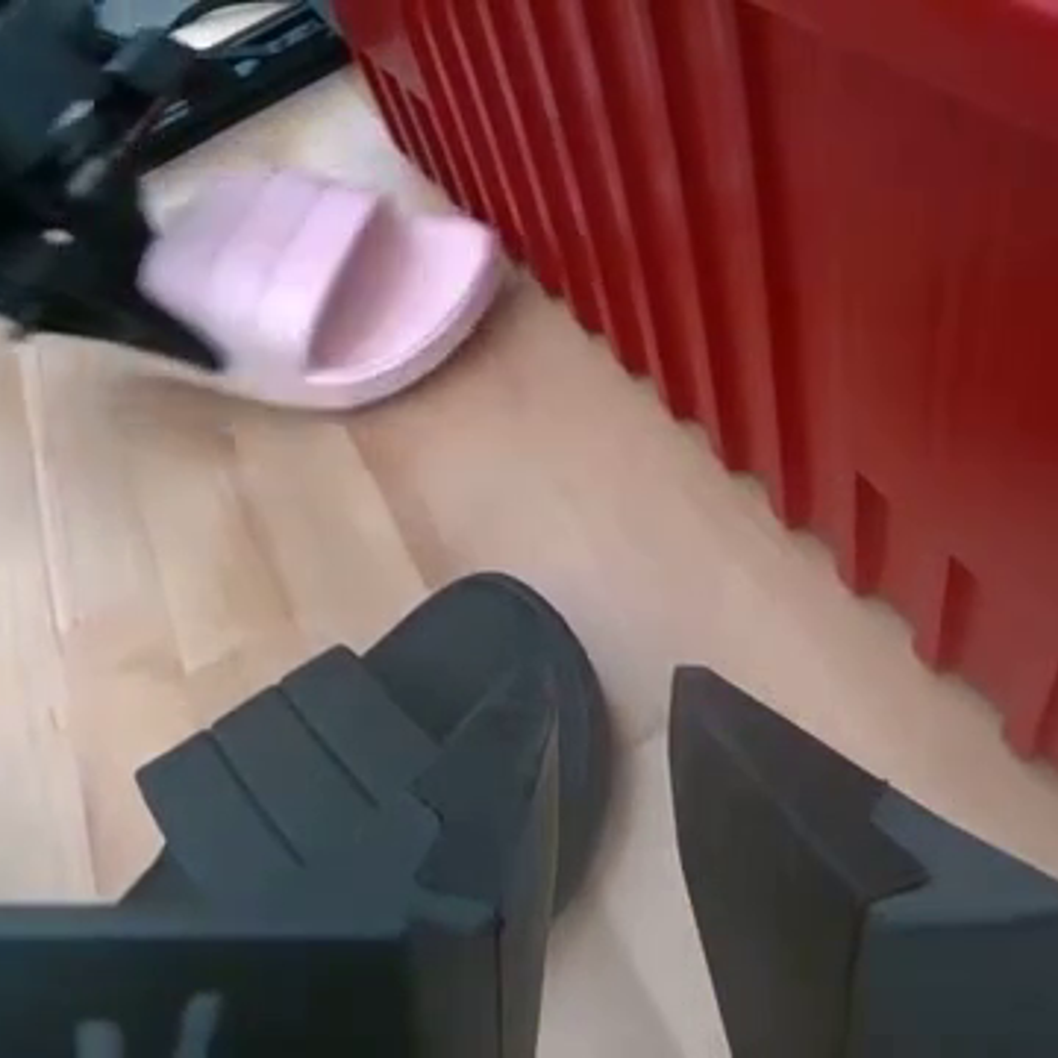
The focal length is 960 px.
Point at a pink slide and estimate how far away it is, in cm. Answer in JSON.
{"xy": [336, 289], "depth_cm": 37.7}
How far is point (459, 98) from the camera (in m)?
0.34
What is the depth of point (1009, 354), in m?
0.15
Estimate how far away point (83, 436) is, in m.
0.44
